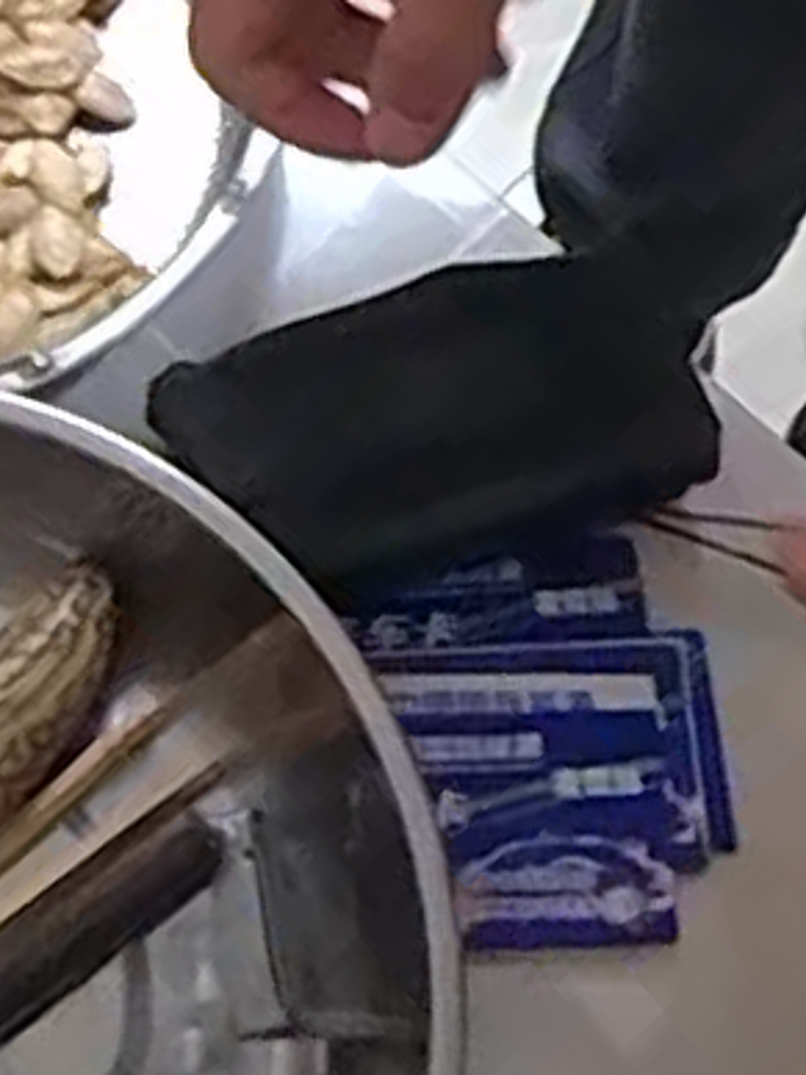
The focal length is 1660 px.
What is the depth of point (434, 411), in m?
0.374
